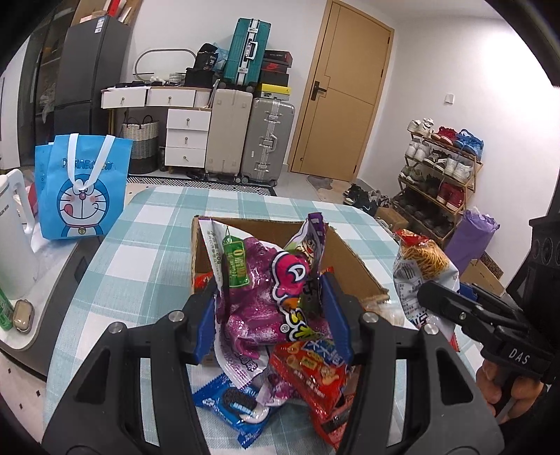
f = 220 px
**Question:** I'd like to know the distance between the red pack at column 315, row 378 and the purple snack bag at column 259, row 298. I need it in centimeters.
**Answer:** about 12.3cm

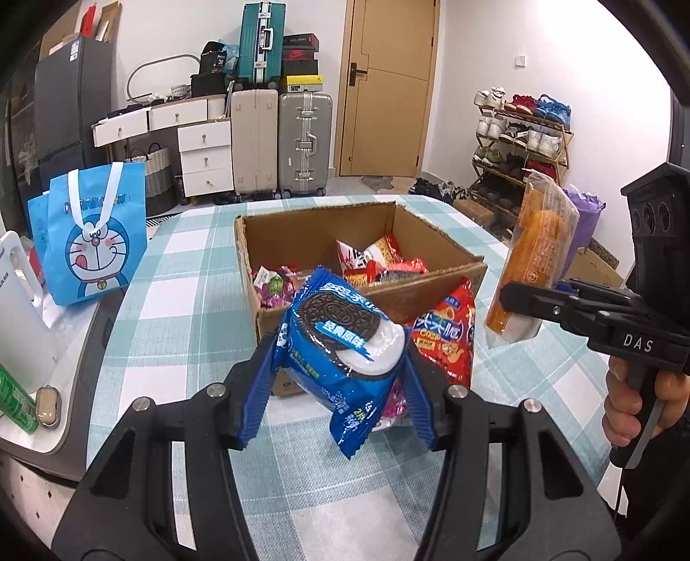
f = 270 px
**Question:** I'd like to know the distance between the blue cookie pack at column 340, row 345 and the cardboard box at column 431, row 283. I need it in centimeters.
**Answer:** about 13.5cm

